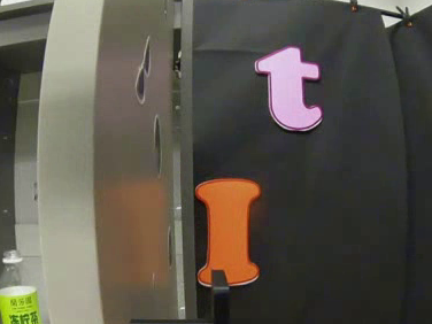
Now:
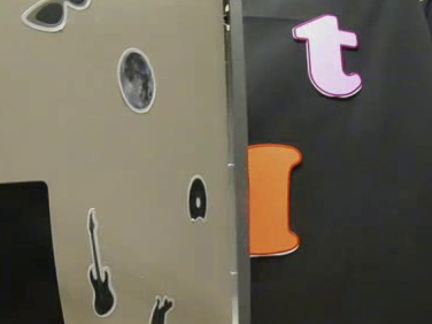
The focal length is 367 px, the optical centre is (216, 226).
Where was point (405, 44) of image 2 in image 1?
[367, 74]
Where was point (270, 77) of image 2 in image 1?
[231, 111]
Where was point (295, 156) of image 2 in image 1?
[254, 190]
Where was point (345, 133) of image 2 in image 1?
[304, 166]
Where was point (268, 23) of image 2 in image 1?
[231, 57]
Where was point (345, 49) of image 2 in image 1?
[306, 82]
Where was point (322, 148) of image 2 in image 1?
[280, 181]
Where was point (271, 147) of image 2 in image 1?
[230, 182]
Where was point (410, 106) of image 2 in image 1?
[371, 136]
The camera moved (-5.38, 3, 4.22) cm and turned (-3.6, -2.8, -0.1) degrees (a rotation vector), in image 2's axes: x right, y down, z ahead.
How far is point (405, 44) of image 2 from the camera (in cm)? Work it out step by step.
In image 1: (367, 74)
Lens distortion: too large to triangulate
Estimated depth ≈ 85.7 cm
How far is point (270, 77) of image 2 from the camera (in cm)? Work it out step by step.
In image 1: (231, 111)
Lens distortion: too large to triangulate
Estimated depth ≈ 85.2 cm
